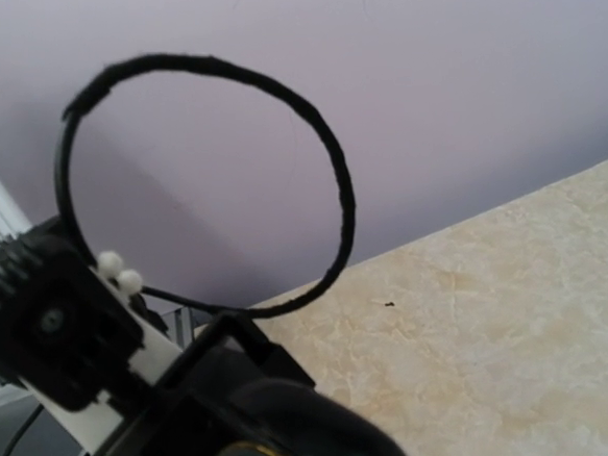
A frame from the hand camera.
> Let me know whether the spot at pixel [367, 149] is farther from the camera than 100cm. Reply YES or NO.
NO.
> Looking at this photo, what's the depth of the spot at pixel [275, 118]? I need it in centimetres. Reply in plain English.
58.8cm, roughly.
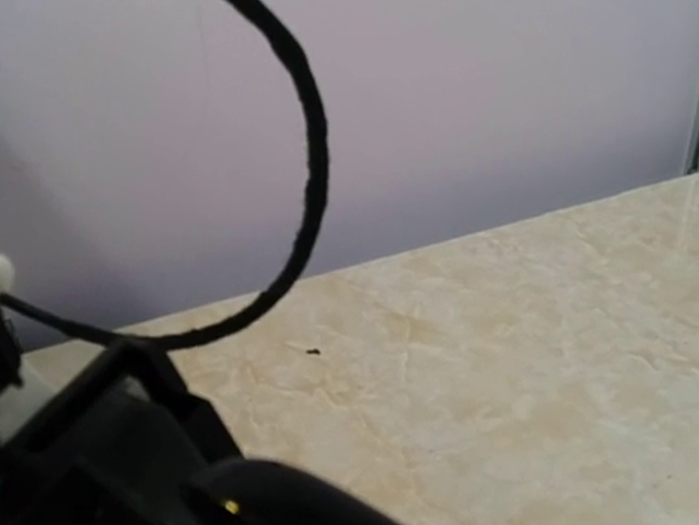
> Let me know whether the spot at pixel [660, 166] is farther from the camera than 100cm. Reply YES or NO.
NO.
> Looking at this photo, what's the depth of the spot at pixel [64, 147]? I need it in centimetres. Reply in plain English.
55.9cm, roughly.
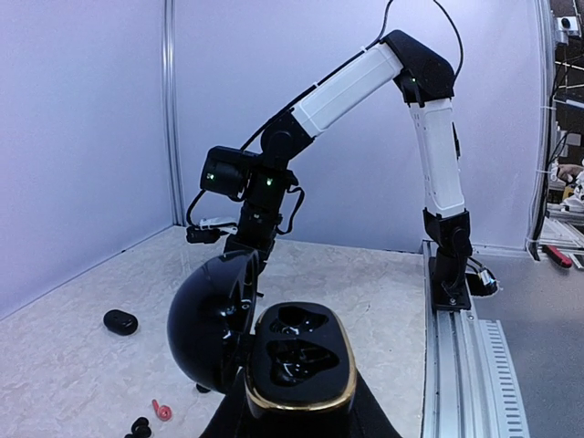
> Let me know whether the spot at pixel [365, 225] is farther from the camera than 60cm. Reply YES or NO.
YES.
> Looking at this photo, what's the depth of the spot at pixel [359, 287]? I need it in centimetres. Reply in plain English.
57.5cm, roughly.
